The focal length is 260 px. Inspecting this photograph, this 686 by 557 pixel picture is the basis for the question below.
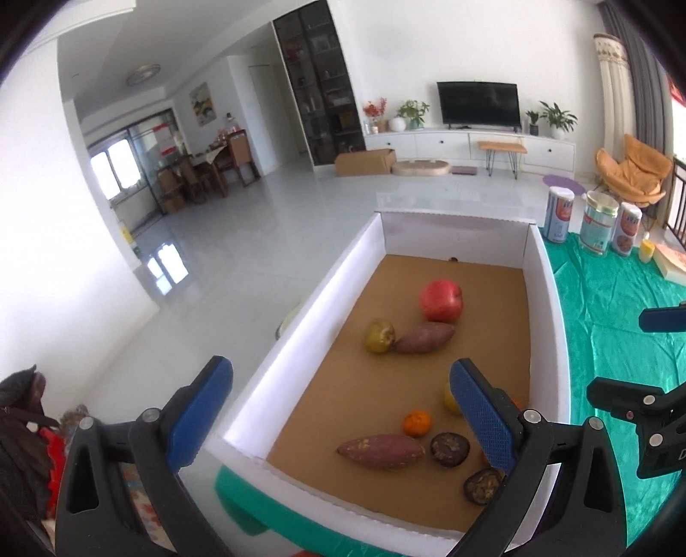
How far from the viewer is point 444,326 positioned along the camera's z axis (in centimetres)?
33.3

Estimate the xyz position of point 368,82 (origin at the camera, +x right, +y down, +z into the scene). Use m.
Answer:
(0.327, -2.270, 2.350)

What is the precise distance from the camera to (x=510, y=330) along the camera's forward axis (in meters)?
0.33

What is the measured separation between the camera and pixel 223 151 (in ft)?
11.29

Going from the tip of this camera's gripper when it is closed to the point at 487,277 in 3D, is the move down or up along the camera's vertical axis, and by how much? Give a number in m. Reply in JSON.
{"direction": "up", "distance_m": 0.046}

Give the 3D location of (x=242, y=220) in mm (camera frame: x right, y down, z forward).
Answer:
(-1028, -673, 2608)

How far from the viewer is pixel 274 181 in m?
3.51

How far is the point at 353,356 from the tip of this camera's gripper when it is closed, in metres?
0.25

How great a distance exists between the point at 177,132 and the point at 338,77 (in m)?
3.70

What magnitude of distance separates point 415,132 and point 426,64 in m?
0.83

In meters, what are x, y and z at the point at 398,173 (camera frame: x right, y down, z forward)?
(0.604, -1.140, 2.522)

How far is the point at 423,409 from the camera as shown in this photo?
28.2 centimetres

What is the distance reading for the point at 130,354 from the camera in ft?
4.34

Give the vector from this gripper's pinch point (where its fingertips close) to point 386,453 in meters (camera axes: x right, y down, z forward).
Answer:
(0.048, 0.135, 0.093)

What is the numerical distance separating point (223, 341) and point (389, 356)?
1178 mm

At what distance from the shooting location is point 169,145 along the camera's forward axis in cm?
393.0

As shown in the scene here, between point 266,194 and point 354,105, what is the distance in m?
1.54

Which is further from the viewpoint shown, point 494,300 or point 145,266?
point 145,266

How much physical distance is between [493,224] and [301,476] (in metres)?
0.48

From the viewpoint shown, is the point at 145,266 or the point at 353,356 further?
the point at 145,266

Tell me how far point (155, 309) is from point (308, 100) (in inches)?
113.53

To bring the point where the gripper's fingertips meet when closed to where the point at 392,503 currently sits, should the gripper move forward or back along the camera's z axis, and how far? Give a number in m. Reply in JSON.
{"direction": "forward", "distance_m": 0.071}

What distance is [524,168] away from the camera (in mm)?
2040

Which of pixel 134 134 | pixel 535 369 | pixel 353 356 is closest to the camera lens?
pixel 535 369

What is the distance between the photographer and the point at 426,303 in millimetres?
356

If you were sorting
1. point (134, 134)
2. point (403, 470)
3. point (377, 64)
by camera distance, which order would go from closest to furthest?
point (403, 470), point (377, 64), point (134, 134)

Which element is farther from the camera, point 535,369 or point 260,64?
point 260,64
